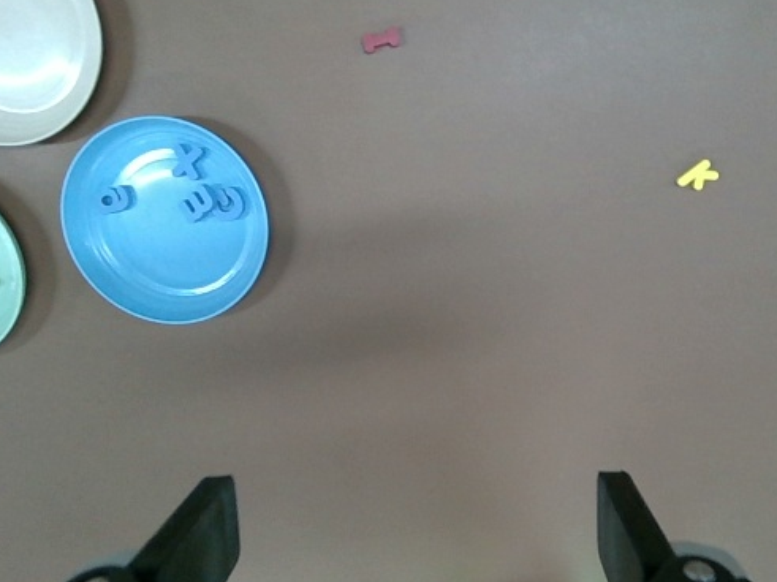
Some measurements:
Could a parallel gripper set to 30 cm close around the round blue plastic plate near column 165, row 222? Yes.
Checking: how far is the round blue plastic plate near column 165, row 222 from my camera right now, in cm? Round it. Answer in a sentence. From where the picture was taken, the round blue plastic plate near column 165, row 222 is about 59 cm away.
